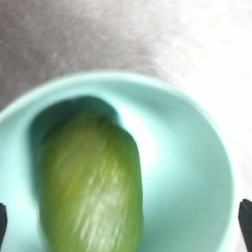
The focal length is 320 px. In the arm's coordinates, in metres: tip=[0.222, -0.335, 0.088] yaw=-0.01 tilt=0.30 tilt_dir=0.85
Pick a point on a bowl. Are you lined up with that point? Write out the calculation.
Bowl: pixel (198, 195)
Spot straight below the gripper: (117, 192)
Offset right in the image ≈ 0.044 m
Offset up in the image ≈ -0.010 m
Image right, in the arm's axes = (cos(yaw), sin(yaw)) = (cos(-0.01), sin(-0.01)) = (1.000, -0.010)
Image up, in the arm's axes = (-sin(yaw), cos(yaw)) = (0.010, 1.000)
Move = offset right × image right + offset up × image up = 0.044 × (1.000, -0.010) + (-0.010) × (0.010, 1.000) = (0.044, -0.010) m
New position = tip + move = (0.222, -0.335) + (0.044, -0.010) = (0.266, -0.345) m
Distance to move = √(0.044² + (-0.010)²) = 0.045 m
Lined up (within 0.02 m)? 0.045 ≥ 0.02, so no
